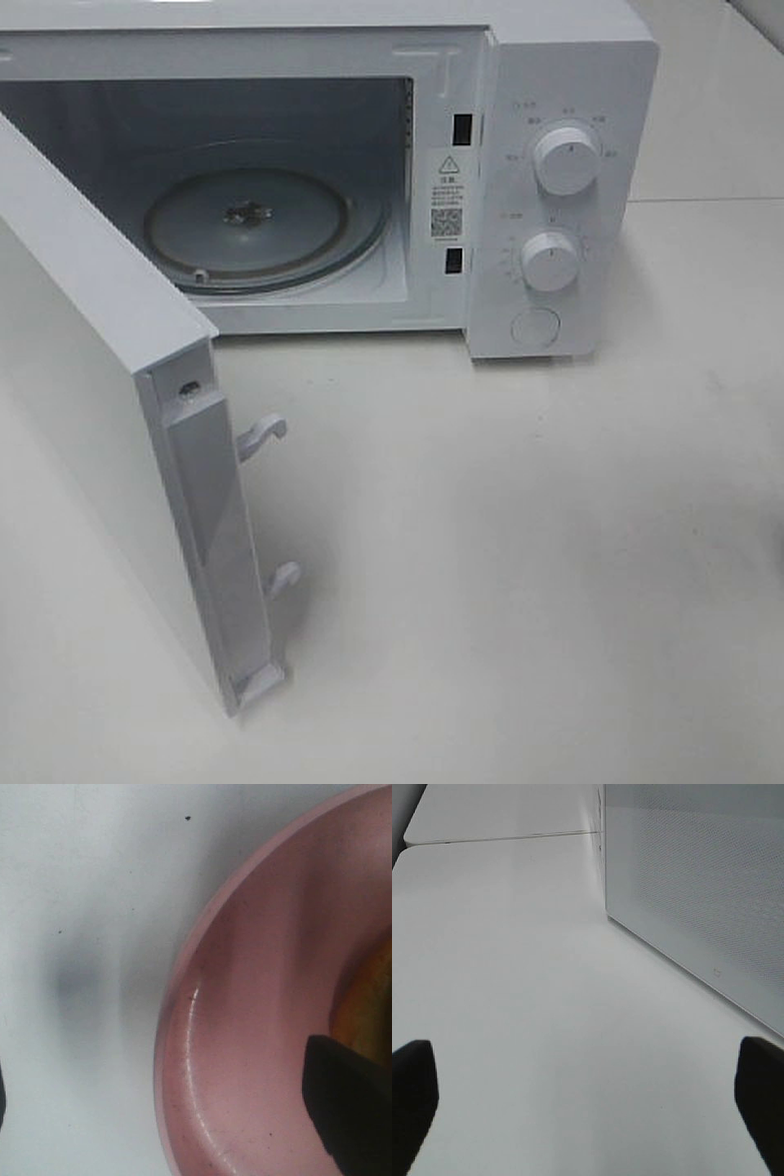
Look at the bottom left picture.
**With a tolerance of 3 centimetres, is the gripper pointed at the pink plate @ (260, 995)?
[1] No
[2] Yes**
[1]

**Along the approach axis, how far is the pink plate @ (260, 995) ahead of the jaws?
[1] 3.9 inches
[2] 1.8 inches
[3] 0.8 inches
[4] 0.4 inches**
[2]

